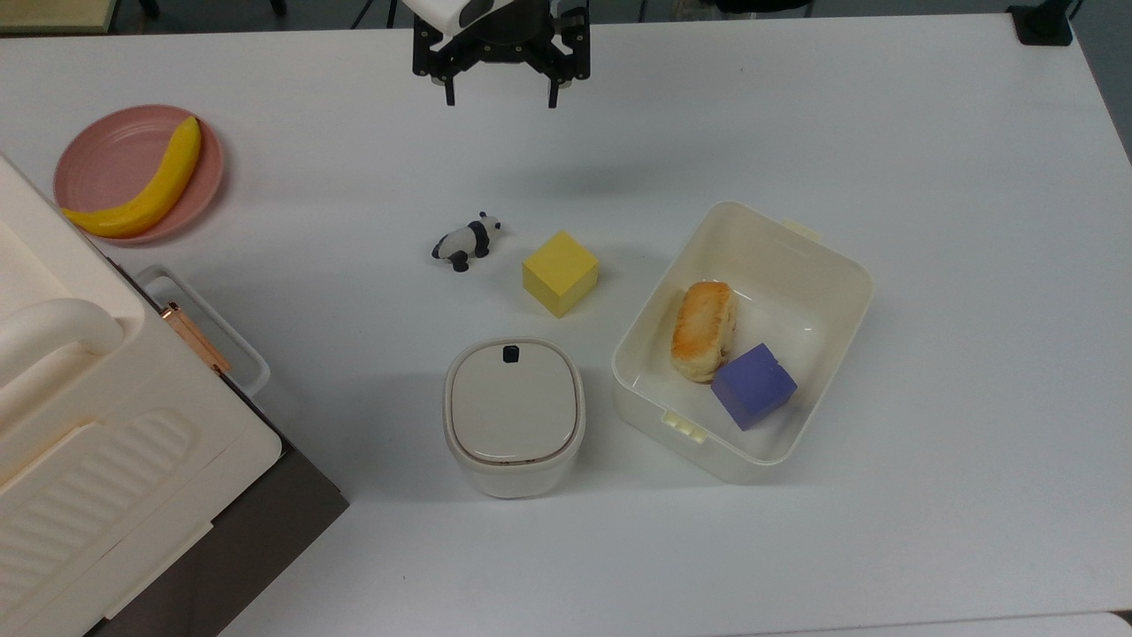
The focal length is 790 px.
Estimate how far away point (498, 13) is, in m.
0.572
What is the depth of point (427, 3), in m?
0.515
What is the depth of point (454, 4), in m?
0.513
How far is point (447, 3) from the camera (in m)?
0.513
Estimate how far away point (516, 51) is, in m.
0.637
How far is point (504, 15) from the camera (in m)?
0.574
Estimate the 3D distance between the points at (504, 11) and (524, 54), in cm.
7.3
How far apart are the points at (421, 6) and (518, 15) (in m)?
0.084
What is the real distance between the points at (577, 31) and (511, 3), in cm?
8.2
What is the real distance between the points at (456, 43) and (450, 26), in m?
0.143
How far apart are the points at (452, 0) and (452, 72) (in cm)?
15.9
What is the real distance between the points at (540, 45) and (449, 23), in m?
0.140
